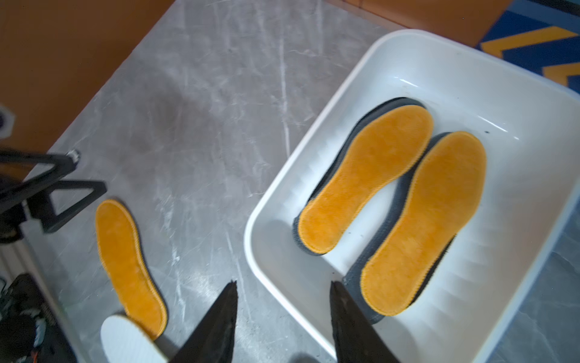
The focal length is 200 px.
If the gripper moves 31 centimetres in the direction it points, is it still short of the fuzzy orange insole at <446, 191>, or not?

No

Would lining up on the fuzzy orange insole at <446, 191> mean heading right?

Yes

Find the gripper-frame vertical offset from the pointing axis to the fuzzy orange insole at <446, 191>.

3.8 centimetres down

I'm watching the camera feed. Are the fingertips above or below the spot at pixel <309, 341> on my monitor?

Above

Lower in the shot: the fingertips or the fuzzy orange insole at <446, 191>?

The fingertips

